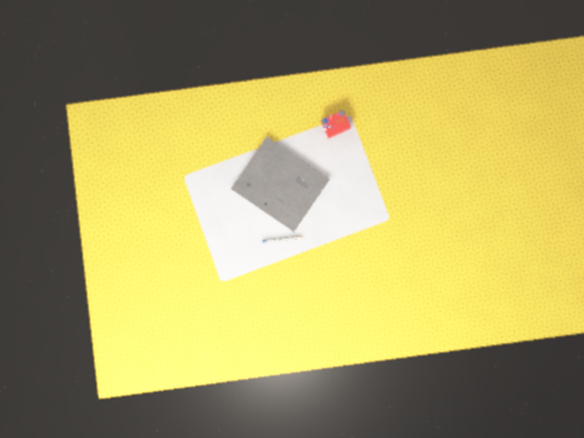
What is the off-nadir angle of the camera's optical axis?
3°
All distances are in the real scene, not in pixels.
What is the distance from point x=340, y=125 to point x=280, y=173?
0.170 m
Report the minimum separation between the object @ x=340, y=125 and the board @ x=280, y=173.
0.073 m
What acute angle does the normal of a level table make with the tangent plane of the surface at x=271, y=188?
89°
